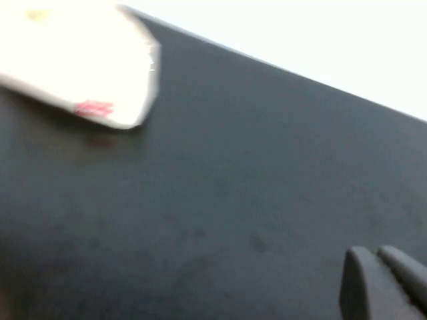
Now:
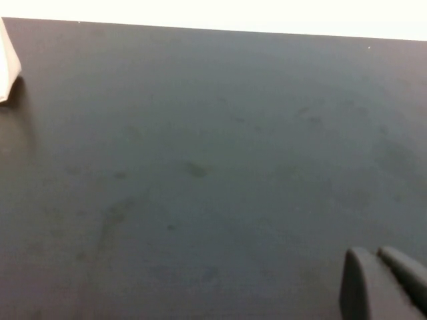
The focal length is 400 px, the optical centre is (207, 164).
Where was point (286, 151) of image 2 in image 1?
[332, 252]
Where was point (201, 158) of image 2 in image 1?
[260, 239]
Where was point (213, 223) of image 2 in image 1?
[253, 307]
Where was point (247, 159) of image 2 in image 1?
[297, 250]
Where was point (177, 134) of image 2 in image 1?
[248, 208]
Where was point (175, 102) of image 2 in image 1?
[256, 172]
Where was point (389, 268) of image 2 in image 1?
on the gripper
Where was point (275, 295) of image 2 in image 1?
out of view
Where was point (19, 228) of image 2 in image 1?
[119, 270]
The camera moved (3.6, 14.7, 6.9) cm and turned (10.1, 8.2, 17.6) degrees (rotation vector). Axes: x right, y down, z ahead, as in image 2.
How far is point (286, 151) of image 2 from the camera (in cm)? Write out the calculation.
Match in image 1: (332, 252)
Lens distortion: small
Without the rotation = (332, 252) rotated by (-10.1, -8.2, -17.6) degrees = (308, 289)
Shift in y = 289 − 151 = 138 px
Pixels from centre = 289 − 164 = 125 px
Depth = (focal length × move down − pixels from centre × move ahead) ÷ shift = (400 × 14.7 − 125 × 6.9) ÷ 138 = (5880 − 862.5) ÷ 138 = 5017.5 ÷ 138 = 36.4 cm
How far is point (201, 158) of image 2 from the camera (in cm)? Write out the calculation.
Match in image 1: (260, 239)
Lens distortion: small
Without the rotation = (260, 239) rotated by (-10.1, -8.2, -17.6) degrees = (236, 301)
Shift in y = 301 − 158 = 143 px
Pixels from centre = 301 − 164 = 137 px
Depth = (focal length × move down − pixels from centre × move ahead) ÷ shift = (400 × 14.7 − 137 × 6.9) ÷ 143 = (5880 − 945.3) ÷ 143 = 4934.7 ÷ 143 = 34.5 cm
